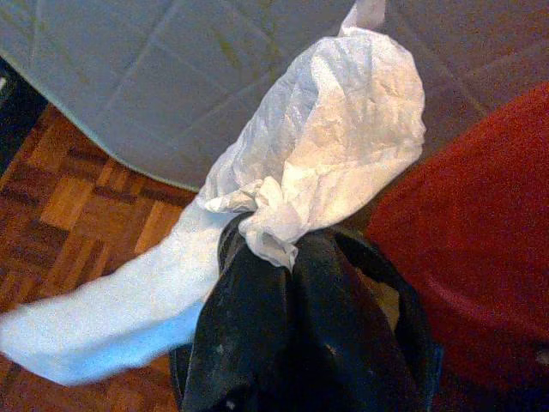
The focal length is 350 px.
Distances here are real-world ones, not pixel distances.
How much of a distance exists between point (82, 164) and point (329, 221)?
0.927 metres

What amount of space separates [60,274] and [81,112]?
0.409 metres

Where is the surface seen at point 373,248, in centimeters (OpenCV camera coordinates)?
(11.9, 5.4, 40.9)

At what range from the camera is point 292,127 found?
0.345ft

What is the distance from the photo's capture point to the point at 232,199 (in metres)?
0.100

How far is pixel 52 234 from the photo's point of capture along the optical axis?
81.3cm

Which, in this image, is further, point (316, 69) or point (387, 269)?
point (387, 269)

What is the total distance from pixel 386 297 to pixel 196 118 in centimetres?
33.9

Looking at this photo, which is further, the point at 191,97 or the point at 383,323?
the point at 191,97

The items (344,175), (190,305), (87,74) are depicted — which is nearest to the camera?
(344,175)

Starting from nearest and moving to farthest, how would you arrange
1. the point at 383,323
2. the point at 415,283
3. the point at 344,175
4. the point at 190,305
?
the point at 383,323
the point at 344,175
the point at 190,305
the point at 415,283

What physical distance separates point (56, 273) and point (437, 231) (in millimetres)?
823

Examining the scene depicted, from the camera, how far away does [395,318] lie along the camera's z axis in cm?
42.5

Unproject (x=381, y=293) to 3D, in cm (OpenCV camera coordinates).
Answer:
(13.7, 11.4, 43.7)

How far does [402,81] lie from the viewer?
0.307ft

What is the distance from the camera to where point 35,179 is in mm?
872

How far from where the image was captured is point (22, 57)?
1.496 ft

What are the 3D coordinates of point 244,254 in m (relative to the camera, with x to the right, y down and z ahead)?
(-0.005, 0.010, 0.066)

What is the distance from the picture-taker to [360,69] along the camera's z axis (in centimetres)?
9.5

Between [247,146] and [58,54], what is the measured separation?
428mm

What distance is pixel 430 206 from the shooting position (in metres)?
0.227

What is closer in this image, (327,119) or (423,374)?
(327,119)

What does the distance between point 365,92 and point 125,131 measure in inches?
22.57
